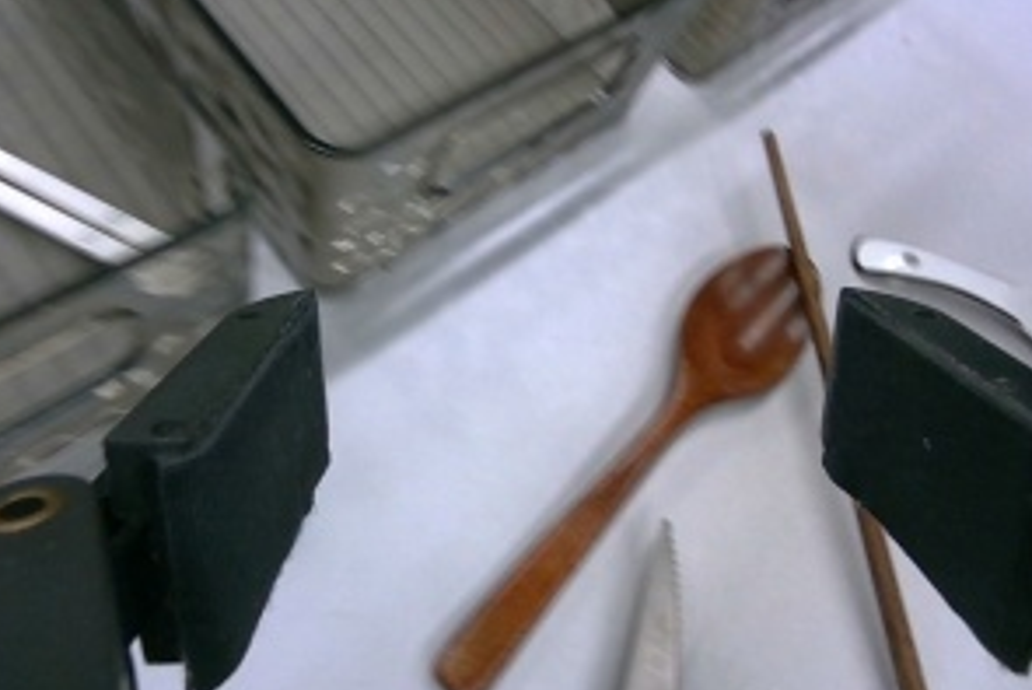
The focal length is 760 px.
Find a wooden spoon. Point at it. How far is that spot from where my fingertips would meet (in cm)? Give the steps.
Where the fingertips would meet: at (581, 335), depth ≈ 11.4 cm
Wooden spoon: at (725, 348), depth ≈ 24.8 cm
Ahead = object depth − fingertip depth = 24.8 − 11.4 = 13.4 cm
Right of the fingertips ≈ 5.9 cm
Down from the fingertips ≈ 1.3 cm
Total distance = √(ahead² + right² + down²) = √(13.4² + 5.9² + 1.3²) = 14.7 cm
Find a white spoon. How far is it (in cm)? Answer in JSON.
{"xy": [1030, 302], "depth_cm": 30.0}
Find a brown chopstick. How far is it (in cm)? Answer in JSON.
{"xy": [813, 306], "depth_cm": 26.3}
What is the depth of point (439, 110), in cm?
18.3
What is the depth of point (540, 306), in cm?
25.5
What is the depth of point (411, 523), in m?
0.21
